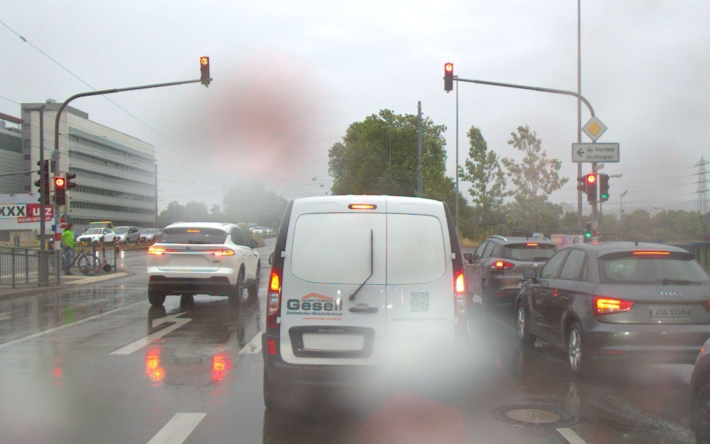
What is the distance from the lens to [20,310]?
59.2 feet

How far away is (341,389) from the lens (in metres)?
5.63

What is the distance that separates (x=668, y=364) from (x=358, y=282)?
3.47 metres

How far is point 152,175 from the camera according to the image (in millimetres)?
14321

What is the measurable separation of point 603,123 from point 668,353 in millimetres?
17109

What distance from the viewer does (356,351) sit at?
5709 millimetres

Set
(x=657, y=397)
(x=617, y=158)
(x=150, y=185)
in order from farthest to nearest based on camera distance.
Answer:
(x=617, y=158)
(x=150, y=185)
(x=657, y=397)

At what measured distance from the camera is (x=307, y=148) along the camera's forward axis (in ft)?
19.0

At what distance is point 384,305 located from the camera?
5.74 meters

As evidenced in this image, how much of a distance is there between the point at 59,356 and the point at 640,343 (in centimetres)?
1995

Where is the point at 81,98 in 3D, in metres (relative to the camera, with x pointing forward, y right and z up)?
(23.21, -8.62, 3.71)

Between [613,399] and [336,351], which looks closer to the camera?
[336,351]

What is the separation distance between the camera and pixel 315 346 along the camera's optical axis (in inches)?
224

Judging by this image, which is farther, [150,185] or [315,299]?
[150,185]

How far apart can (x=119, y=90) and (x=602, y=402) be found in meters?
19.8

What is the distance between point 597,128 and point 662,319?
16908mm

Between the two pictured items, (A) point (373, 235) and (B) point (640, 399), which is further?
(B) point (640, 399)

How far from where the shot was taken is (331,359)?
570 centimetres

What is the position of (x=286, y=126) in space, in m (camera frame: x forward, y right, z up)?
(5.87, -0.55, 0.73)

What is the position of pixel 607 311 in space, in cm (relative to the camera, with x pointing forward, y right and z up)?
(727, 259, -87)

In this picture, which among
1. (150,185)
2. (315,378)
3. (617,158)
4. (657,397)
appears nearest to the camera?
(315,378)

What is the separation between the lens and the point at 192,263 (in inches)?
560

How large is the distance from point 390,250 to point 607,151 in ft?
62.2
